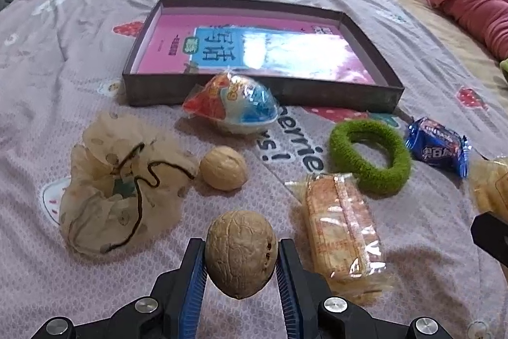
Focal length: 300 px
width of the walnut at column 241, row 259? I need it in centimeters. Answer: It measures about 2.7 centimeters.
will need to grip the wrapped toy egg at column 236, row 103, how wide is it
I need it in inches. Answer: Probably around 2.5 inches.
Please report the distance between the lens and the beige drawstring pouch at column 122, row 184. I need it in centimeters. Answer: Looks like 17.5 centimeters.
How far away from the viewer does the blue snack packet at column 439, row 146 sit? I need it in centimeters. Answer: Approximately 24.3 centimeters.
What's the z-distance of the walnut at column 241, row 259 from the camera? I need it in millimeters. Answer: I'd say 101 millimeters.
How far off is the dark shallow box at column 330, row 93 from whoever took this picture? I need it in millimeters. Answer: Estimated at 293 millimeters.
